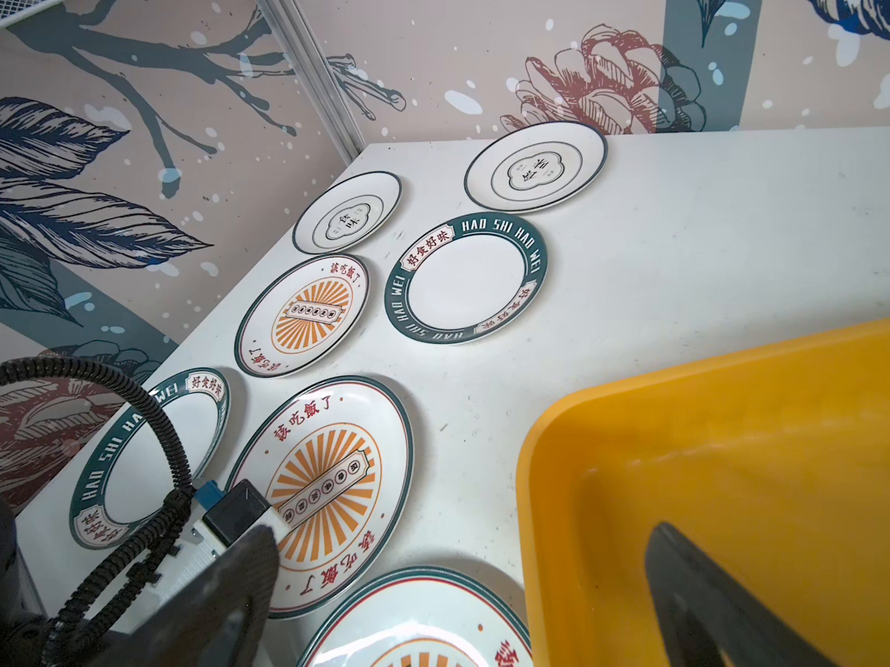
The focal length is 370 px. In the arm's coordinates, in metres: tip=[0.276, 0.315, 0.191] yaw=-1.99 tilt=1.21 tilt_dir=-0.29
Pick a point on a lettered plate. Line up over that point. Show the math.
Lettered plate: at (325, 457)
Where the gripper would land: (536, 605)
Gap right in the image ~ -0.189 m
Gap up in the image ~ 0.117 m
Image right, in the arm's axes = (cos(yaw), sin(yaw)) = (cos(-1.99), sin(-1.99)) = (-0.407, -0.913)
Image up, in the arm's axes = (-sin(yaw), cos(yaw)) = (0.913, -0.407)
Move = gap right * image right + gap up * image up = -0.189 * (-0.407, -0.913) + 0.117 * (0.913, -0.407) = (0.184, 0.125) m
New position = tip + move = (0.276, 0.315) + (0.184, 0.125) = (0.460, 0.440) m
Distance to move = sqrt(0.184**2 + 0.125**2) = 0.222 m
Lined up to begin with (within 0.02 m)? 0.222 >= 0.02, so no
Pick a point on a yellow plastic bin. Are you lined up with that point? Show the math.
Yellow plastic bin: at (811, 452)
Where the gripper would land: (536, 605)
Gap right in the image ~ 0.165 m
Gap up in the image ~ 0.076 m
Image right, in the arm's axes = (cos(yaw), sin(yaw)) = (cos(-1.99), sin(-1.99)) = (-0.407, -0.913)
Image up, in the arm's axes = (-sin(yaw), cos(yaw)) = (0.913, -0.407)
Move = gap right * image right + gap up * image up = 0.165 * (-0.407, -0.913) + 0.076 * (0.913, -0.407) = (0.002, -0.182) m
New position = tip + move = (0.276, 0.315) + (0.002, -0.182) = (0.278, 0.133) m
Distance to move = sqrt(0.002**2 + (-0.182)**2) = 0.182 m
Lined up (within 0.02 m)? 0.182 >= 0.02, so no
